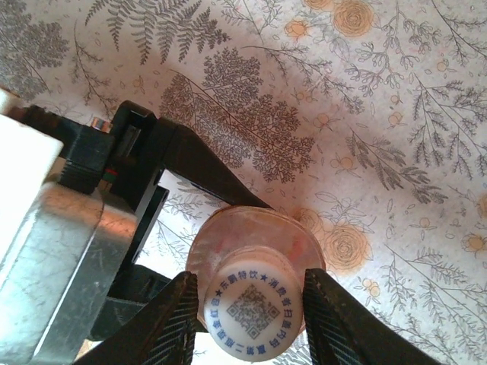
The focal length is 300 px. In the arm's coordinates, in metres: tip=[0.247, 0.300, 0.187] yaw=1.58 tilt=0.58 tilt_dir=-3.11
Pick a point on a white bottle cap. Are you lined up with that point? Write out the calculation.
White bottle cap: at (251, 315)
Going straight down, the gripper lands at: (250, 284)
Error right in the image ~ 0.000 m
Error up in the image ~ -0.009 m
Image right, in the arm's axes = (cos(yaw), sin(yaw)) = (cos(1.58), sin(1.58)) = (-0.009, 1.000)
Image up, in the arm's axes = (-sin(yaw), cos(yaw)) = (-1.000, -0.009)
Move = error right * image right + error up * image up = 0.000 * (-0.009, 1.000) + (-0.009) * (-1.000, -0.009) = (0.009, 0.000) m
New position = tip + move = (0.247, 0.300) + (0.009, 0.000) = (0.256, 0.300) m
Length of the move = sqrt(0.009**2 + 0.000**2) = 0.009 m
Lined up (within 0.02 m)? 0.009 < 0.02, so yes
